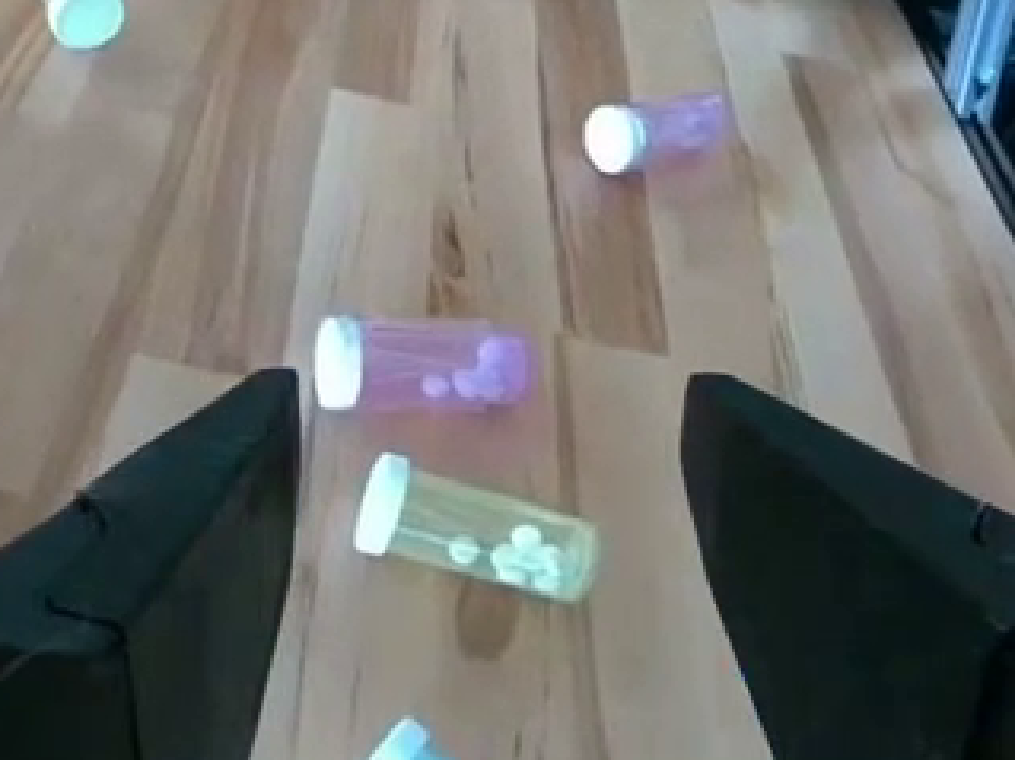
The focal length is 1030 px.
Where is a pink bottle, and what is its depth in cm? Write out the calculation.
Location: (392, 364)
Opposite edges: (317, 361), (533, 371)
Size in the image = √((533 − 317)² + (371 − 361)²) = 216 px
Physical size ≈ 6.6 cm
Depth = focal length × physical size / size in the image = 1030 × 6.6 / 216 = 31.5 cm
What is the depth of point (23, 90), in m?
0.359
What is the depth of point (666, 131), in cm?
41.0
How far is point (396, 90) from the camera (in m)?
0.413
